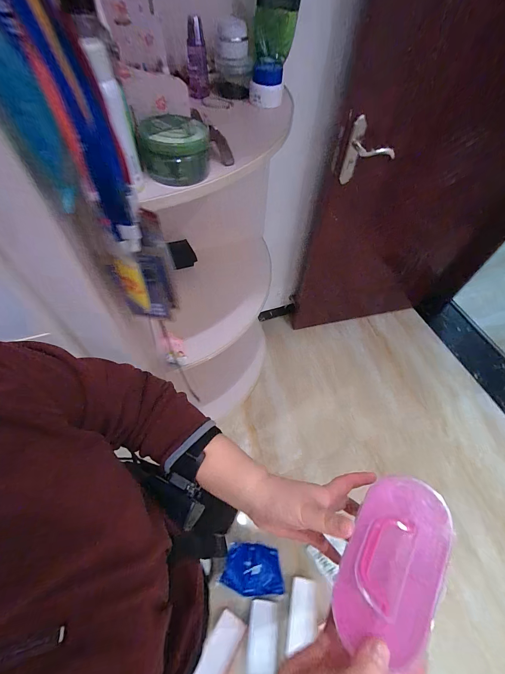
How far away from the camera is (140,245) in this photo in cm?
35.7

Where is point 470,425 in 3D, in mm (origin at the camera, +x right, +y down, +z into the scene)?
(1117, 450, 1481)

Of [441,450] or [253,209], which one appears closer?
[253,209]

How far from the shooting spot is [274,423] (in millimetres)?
1424

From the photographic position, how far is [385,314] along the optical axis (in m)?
1.811

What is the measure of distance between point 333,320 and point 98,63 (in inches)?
62.95

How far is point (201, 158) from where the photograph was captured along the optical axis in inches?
16.89

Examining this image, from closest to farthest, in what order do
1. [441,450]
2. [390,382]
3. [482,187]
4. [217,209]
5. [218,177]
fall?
1. [218,177]
2. [217,209]
3. [482,187]
4. [441,450]
5. [390,382]

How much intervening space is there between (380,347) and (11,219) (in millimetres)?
1775

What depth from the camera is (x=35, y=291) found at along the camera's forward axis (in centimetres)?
35.7

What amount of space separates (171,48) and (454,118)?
34.68 inches

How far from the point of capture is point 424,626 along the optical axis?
0.741 ft

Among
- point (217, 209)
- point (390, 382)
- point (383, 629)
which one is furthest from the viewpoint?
point (390, 382)

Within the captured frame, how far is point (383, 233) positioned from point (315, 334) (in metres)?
0.641

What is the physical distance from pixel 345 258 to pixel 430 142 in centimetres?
59.0

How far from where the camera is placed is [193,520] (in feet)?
1.038

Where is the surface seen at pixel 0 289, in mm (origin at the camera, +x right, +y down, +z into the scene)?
(-299, -57, 343)

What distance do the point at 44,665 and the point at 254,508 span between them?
0.180 metres

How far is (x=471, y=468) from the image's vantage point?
4.493ft

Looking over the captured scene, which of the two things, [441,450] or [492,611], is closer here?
[492,611]

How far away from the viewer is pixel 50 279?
1.146 feet

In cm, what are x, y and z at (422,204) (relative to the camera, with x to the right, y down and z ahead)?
(74.4, -58.2, 126.8)

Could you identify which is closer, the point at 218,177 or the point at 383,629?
the point at 383,629
